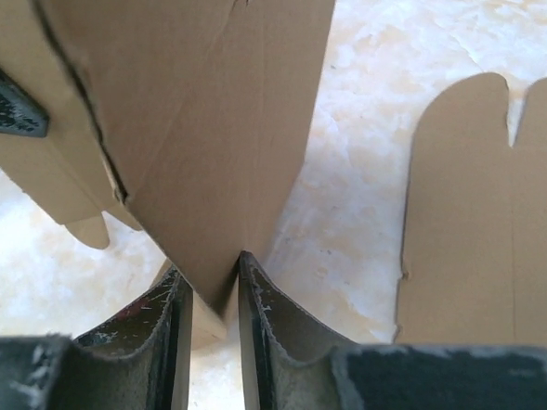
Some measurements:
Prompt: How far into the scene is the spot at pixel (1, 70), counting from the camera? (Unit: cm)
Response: I'd estimate 14.3 centimeters.

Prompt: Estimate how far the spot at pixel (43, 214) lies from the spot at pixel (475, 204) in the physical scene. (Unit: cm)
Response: Roughly 30.9 centimeters.

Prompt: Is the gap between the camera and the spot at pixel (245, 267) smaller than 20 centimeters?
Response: yes

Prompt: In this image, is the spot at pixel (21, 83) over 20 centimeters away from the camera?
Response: no

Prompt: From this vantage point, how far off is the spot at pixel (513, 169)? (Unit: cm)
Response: The spot at pixel (513, 169) sits about 27.3 centimeters away.

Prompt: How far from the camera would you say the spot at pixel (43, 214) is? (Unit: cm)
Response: Roughly 30.0 centimeters from the viewpoint.

